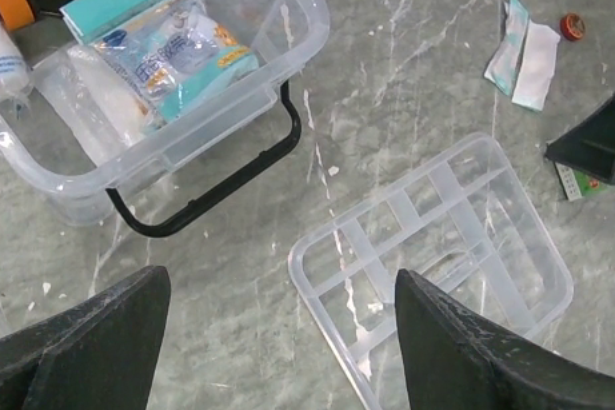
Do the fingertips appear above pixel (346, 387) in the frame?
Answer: yes
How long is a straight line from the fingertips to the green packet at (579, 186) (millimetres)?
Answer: 408 mm
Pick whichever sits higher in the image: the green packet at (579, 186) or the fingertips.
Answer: the green packet at (579, 186)
